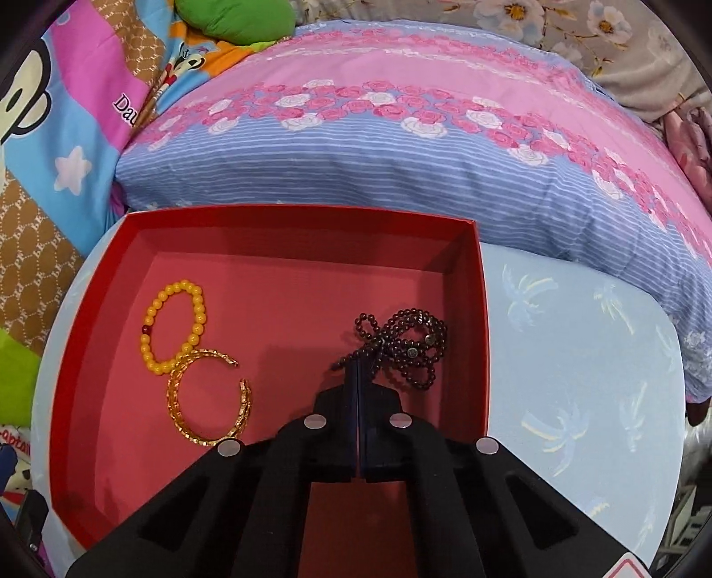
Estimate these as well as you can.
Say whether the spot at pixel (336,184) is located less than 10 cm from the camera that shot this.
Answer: No
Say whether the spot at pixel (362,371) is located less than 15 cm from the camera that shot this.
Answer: Yes
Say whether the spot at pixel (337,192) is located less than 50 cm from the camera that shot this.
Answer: Yes
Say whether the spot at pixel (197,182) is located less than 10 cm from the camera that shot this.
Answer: No
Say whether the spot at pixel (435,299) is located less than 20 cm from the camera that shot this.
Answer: Yes
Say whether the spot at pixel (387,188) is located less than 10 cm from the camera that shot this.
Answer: No
